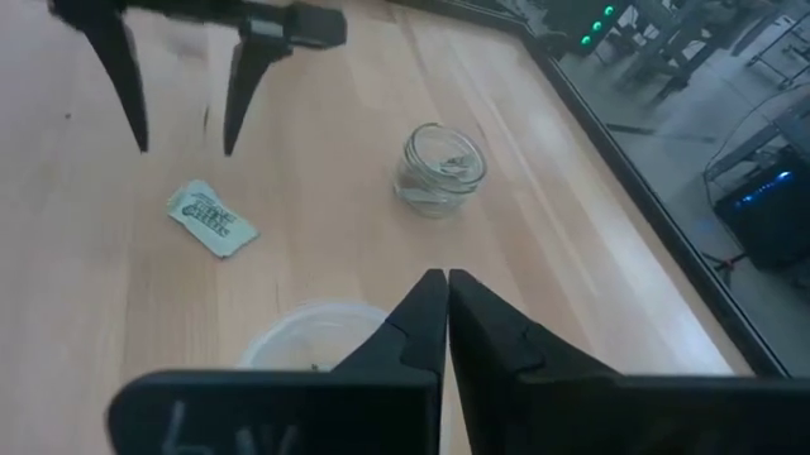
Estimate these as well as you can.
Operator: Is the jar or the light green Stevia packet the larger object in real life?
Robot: jar
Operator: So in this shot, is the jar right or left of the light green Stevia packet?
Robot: right
